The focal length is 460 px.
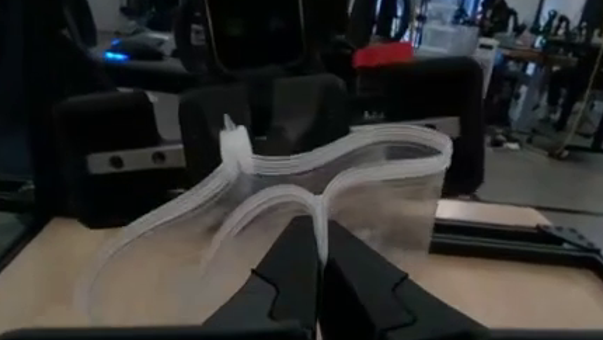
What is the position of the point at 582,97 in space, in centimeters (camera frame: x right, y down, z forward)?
(251.5, -65.2, 420.0)

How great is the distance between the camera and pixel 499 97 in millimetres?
4530

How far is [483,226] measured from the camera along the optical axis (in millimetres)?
682

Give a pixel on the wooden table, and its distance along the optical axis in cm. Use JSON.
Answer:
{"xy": [492, 287], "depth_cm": 56.5}

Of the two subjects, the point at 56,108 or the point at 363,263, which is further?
the point at 56,108

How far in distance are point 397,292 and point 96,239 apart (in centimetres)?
54.2

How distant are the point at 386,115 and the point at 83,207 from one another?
0.481 ft

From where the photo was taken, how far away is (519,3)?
16.565 feet

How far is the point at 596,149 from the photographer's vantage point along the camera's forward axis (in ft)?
13.767

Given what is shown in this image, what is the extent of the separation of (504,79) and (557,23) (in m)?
0.742

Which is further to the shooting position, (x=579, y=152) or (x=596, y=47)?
(x=579, y=152)

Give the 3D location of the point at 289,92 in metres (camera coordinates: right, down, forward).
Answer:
(-0.005, -0.032, 0.188)

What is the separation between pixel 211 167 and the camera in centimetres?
18.7

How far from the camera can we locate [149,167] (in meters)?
0.208

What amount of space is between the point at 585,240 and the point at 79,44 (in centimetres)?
73.0

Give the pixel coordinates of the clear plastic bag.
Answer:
(282,217)

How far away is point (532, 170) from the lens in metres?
3.742

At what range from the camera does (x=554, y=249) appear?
2.132ft

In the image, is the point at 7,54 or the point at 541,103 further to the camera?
the point at 541,103
